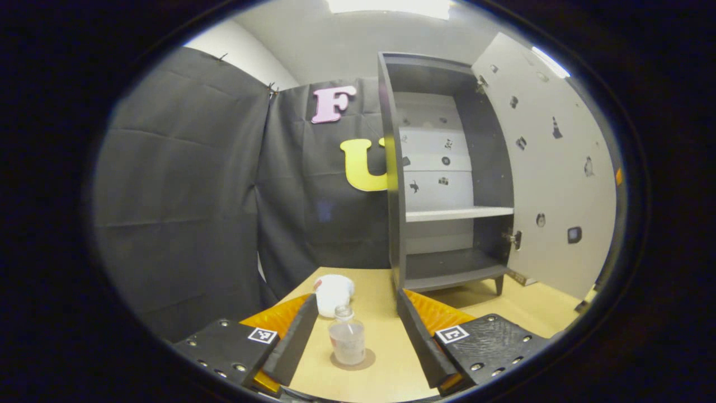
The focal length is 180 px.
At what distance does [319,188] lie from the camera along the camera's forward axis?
924 mm

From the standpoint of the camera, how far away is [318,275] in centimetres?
80.4

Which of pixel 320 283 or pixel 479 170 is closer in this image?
pixel 320 283

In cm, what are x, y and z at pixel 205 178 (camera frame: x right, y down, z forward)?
(-73.6, -14.6, 62.4)

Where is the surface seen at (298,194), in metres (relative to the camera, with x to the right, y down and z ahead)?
(-0.322, -0.064, 0.934)

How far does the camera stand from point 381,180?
2.882ft

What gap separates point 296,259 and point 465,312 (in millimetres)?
879

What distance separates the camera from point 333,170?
0.921 meters

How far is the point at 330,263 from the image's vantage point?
92.2 centimetres

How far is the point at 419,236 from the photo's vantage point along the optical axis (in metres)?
0.679

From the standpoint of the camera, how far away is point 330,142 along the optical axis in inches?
37.02

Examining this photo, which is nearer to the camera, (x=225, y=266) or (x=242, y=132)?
(x=225, y=266)

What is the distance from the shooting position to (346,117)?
0.945 m

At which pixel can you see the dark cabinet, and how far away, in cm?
[442, 173], 68.4 cm

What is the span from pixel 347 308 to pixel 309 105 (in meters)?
1.226

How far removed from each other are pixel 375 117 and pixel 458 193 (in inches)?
26.36

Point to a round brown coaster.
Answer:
[369, 359]

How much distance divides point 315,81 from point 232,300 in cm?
321.2

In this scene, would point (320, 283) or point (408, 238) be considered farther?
point (408, 238)
